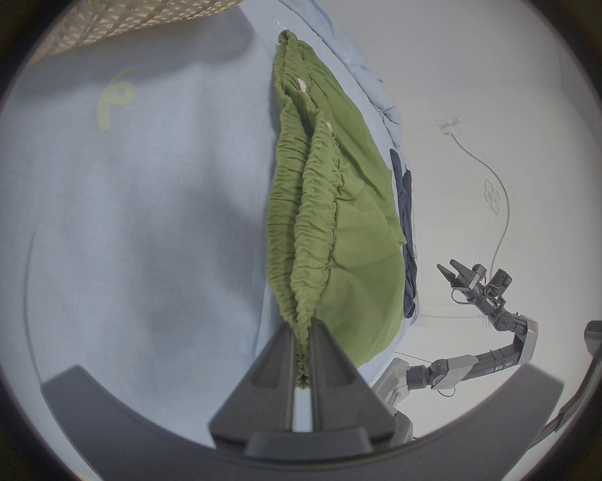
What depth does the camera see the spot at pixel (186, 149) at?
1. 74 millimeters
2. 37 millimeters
1. 74 millimeters
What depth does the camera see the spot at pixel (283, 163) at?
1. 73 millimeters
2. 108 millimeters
2. 108 millimeters
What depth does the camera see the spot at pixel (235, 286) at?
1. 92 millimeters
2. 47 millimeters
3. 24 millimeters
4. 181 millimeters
1. 92 millimeters
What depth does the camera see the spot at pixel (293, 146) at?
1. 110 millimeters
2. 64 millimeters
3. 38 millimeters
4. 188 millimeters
1. 110 millimeters
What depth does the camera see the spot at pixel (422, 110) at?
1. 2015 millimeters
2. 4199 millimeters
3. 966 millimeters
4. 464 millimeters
3. 966 millimeters
